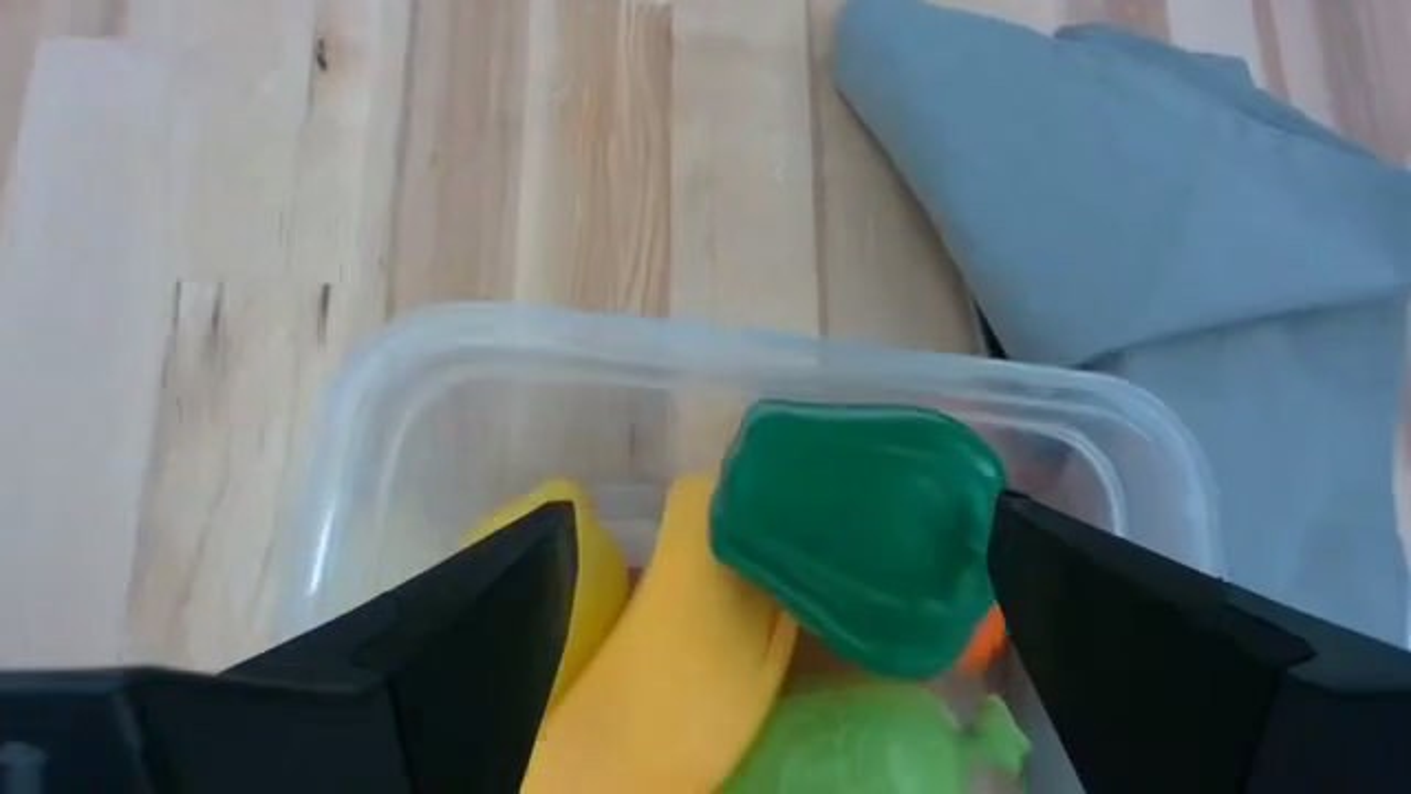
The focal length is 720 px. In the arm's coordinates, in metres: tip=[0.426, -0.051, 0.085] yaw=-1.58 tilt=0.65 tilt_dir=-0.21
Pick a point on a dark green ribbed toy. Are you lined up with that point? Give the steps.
Dark green ribbed toy: at (860, 486)
Spot straight below the gripper: (756, 539)
Offset right in the image ≈ 0.016 m
Offset up in the image ≈ 0.008 m
Image right, in the arm's axes = (cos(yaw), sin(yaw)) = (cos(-1.58), sin(-1.58)) = (-0.009, -1.000)
Image up, in the arm's axes = (-sin(yaw), cos(yaw)) = (1.000, -0.009)
Move = offset right · image right + offset up · image up = 0.016 · (-0.009, -1.000) + 0.008 · (1.000, -0.009) = (0.008, -0.016) m
Goal = tip + move = (0.426, -0.051) + (0.008, -0.016) = (0.434, -0.067) m
Length of the move = √(0.008² + (-0.016)²) = 0.018 m
Lined up (within 0.02 m)? 0.018 < 0.02, so yes
